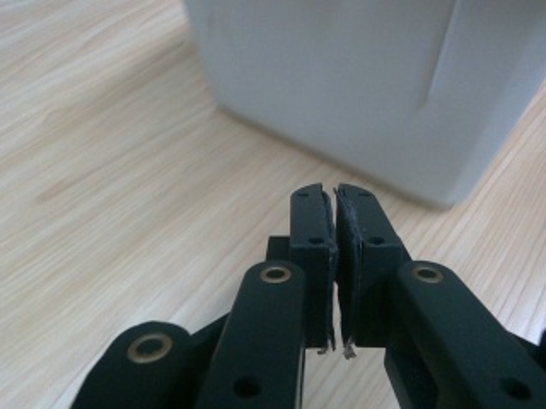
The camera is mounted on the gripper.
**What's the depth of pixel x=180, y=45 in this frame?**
approximately 278 mm

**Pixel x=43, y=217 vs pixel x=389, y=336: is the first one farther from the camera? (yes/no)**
yes

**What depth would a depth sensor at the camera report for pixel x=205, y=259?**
approximately 172 mm

